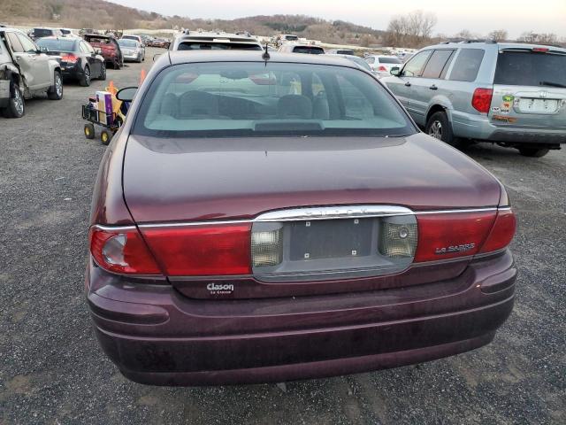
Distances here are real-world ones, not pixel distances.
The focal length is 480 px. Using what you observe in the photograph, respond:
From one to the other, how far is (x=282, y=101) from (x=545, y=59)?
5.57 m

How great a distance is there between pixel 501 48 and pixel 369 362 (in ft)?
20.6

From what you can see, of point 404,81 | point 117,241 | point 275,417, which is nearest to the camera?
point 117,241

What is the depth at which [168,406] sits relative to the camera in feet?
7.49

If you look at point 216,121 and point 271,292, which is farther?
point 216,121

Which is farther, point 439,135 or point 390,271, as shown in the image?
point 439,135

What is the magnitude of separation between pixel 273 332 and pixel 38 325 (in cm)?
178

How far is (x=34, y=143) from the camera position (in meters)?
7.58

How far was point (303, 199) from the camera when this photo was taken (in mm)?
1758

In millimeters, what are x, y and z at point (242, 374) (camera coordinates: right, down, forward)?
(-156, 627, 1856)

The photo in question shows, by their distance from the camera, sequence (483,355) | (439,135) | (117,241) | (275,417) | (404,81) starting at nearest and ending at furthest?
(117,241)
(275,417)
(483,355)
(439,135)
(404,81)

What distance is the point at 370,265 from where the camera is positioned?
1891mm

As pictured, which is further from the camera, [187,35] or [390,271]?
[187,35]

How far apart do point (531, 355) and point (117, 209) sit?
2.40m

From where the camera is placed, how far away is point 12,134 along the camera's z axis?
818 cm

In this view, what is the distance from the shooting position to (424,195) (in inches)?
74.1

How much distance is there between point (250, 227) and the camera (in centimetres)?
174

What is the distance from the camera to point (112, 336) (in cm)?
180

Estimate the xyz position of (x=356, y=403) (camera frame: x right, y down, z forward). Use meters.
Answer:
(0.36, 0.94, 2.35)

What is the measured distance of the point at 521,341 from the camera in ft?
9.41

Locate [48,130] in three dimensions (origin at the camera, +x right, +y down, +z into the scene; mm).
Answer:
(-4236, -1476, 8617)

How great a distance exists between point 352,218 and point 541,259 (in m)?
2.94

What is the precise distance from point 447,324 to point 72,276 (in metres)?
2.62
